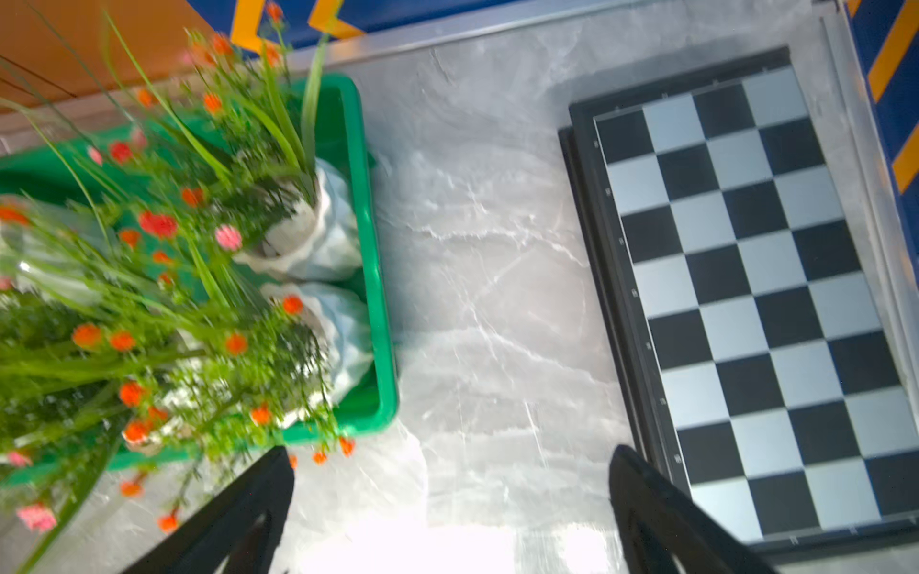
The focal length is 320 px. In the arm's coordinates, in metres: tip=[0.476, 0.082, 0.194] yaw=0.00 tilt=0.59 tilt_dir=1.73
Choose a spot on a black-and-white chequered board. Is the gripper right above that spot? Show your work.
Black-and-white chequered board: at (745, 297)
Going straight down, the gripper lands at: (475, 373)
Gap right in the picture ≈ 0.187 m
Gap up in the picture ≈ 0.056 m
Picture right, in the arm's axes = (cos(yaw), sin(yaw)) = (cos(0.00), sin(0.00)) = (1.000, 0.000)
Picture up, in the arm's axes = (-sin(yaw), cos(yaw)) = (0.000, 1.000)
Move = gap right × picture right + gap up × picture up = 0.187 × (1.000, 0.000) + 0.056 × (0.000, 1.000) = (0.187, 0.056) m
Target = tip + move = (0.476, 0.082) + (0.187, 0.056) = (0.663, 0.138) m
Length of the move = √(0.187² + 0.056²) = 0.195 m
Lined up (within 0.02 m)? 0.195 ≥ 0.02, so no
